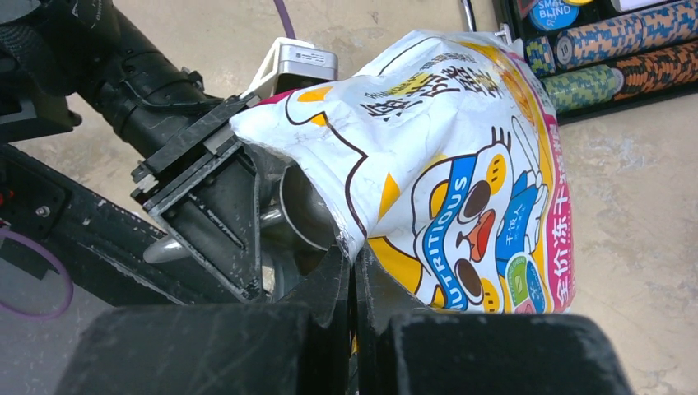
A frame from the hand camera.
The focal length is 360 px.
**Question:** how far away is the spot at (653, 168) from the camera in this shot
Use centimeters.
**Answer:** 40.2

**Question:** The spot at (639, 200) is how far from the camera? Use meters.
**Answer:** 0.404

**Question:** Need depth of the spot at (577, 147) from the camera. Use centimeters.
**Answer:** 40.6

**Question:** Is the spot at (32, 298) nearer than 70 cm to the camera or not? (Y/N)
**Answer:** Y

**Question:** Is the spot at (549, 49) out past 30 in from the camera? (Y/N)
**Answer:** N

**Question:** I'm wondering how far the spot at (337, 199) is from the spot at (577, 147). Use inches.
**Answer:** 15.3

